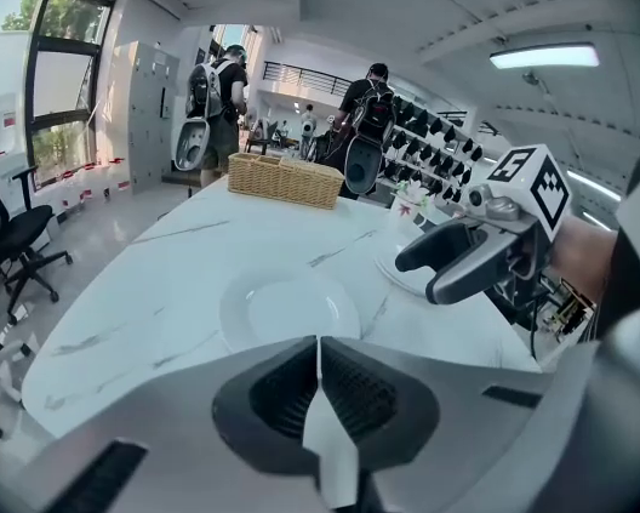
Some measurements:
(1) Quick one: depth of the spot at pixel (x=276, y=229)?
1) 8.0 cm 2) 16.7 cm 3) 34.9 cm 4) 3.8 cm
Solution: 3
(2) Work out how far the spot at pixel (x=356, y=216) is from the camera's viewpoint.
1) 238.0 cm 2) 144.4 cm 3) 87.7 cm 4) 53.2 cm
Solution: 4
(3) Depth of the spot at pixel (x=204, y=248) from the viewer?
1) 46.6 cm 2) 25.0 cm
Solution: 2
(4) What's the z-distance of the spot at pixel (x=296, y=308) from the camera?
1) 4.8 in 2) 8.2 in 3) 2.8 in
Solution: 2
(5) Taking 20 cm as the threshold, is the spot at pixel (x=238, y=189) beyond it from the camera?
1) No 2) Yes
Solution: 2
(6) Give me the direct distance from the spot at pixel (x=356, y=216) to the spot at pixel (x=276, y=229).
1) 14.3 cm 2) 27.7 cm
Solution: 2
